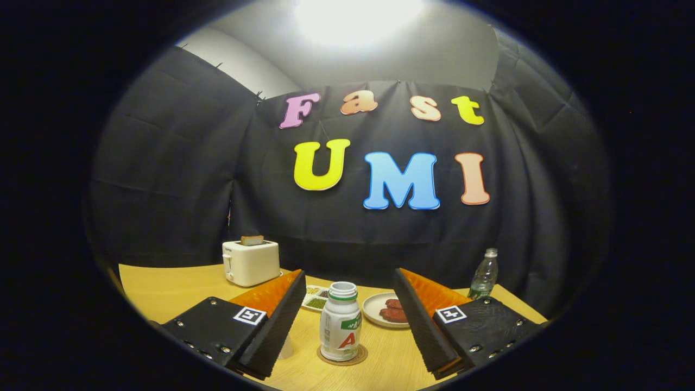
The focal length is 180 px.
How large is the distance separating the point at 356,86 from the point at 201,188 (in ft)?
4.445

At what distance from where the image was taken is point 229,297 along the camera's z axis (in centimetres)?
37.9

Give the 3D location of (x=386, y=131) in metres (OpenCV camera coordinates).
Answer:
(0.188, -0.448, 0.892)

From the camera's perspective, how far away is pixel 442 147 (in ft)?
2.626

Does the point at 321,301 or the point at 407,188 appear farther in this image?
the point at 407,188

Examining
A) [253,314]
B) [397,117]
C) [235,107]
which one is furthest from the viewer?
[235,107]

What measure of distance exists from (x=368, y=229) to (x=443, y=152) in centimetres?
58.7

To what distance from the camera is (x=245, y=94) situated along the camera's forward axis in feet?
3.594

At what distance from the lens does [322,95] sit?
3.603 ft

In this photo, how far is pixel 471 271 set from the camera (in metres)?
0.666

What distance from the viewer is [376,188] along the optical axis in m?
0.850

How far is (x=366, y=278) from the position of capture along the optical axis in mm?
794

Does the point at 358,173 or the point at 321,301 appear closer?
the point at 321,301

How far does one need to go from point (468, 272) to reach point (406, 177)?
62.7cm

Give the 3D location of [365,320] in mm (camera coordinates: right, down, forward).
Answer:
(35, 349, 361)

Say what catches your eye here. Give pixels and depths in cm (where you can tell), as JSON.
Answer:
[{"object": "round brown coaster", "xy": [358, 359]}, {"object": "wooden table", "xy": [163, 293]}, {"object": "clear water bottle", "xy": [485, 274]}, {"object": "white toaster", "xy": [250, 262], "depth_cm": 56.8}, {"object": "small white bottle", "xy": [341, 326]}, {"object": "white plate", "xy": [374, 311], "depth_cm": 39.2}]

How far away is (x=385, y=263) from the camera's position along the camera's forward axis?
2.569 ft

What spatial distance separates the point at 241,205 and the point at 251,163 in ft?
1.192
